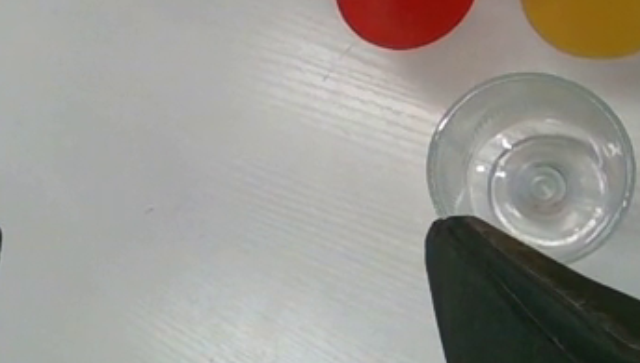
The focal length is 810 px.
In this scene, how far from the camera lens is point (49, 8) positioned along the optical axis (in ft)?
1.615

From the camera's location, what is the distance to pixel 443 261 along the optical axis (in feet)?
0.470

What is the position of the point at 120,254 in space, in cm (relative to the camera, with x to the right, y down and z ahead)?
(-11.7, 4.2, 46.1)

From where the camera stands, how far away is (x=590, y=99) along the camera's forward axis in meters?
0.281

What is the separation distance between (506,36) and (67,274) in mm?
282

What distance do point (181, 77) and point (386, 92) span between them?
121 millimetres

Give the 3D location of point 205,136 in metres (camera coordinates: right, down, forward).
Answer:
(-0.065, -0.025, 0.449)

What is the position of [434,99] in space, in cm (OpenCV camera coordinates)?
(5.6, -4.2, 41.1)

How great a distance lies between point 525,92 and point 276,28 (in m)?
0.184

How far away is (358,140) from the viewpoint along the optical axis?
0.422 m

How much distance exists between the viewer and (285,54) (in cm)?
43.8

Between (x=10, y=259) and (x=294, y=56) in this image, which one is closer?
(x=294, y=56)

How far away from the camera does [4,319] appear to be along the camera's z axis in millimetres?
483

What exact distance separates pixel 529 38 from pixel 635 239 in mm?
105

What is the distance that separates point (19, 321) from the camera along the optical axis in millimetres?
479

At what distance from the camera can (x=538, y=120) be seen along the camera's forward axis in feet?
0.991

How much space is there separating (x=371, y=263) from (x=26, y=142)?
232mm

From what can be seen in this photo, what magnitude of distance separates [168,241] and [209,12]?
133mm

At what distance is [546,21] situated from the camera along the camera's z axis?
395 millimetres
